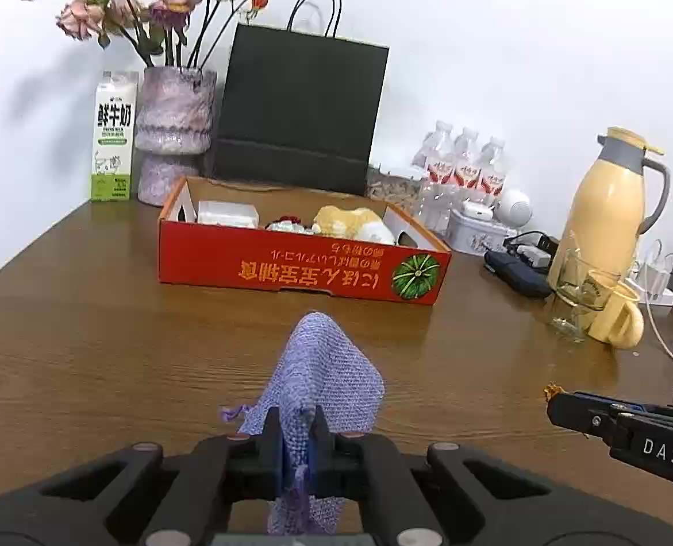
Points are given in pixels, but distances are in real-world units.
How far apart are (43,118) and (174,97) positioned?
13.15 inches

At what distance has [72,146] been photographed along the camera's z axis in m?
0.71

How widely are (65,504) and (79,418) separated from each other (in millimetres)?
223

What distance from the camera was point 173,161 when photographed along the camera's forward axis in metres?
0.65

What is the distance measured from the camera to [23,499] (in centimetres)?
5.3

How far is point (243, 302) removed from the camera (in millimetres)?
425

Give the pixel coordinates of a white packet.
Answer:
[228,214]

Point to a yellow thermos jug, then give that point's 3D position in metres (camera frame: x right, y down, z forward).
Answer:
(607, 208), at (0.443, -0.113, 0.593)

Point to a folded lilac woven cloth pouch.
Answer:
[320,369]

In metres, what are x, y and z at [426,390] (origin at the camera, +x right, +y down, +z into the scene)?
(0.078, 0.098, 0.350)

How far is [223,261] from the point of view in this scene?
43.1 cm

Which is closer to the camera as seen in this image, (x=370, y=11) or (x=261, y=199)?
(x=261, y=199)

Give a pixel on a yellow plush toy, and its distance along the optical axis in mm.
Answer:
(349, 223), 619 mm

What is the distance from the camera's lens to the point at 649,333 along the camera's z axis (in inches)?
24.46

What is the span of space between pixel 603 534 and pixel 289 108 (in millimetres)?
686

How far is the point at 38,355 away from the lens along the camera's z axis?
0.28 meters

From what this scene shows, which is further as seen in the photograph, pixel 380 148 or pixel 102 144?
pixel 380 148

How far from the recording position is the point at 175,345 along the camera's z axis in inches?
13.18

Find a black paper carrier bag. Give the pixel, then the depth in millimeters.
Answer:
(300, 111), 656 millimeters

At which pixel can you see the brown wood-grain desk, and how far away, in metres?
(69,340), 0.304 metres

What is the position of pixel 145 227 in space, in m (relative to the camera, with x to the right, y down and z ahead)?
(-0.274, -0.071, 0.576)

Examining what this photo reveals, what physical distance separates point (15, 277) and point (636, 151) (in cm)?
90.3

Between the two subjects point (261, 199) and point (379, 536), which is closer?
point (379, 536)
